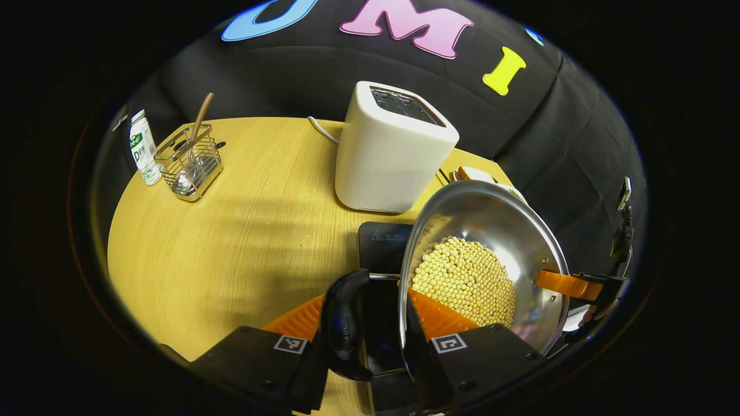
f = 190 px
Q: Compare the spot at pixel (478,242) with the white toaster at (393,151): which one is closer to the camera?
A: the white toaster at (393,151)
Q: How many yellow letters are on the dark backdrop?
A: There is one yellow letter on the backdrop.
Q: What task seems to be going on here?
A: A metal pan holding small, round, yellowish beans or balls is being held and tilted, perhaps to pour or toss them.
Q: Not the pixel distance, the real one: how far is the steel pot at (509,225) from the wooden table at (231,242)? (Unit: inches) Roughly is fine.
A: 15 in
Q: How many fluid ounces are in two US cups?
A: Two US cups are 16 US fluid ounces.
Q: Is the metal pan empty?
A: No, it isn't.
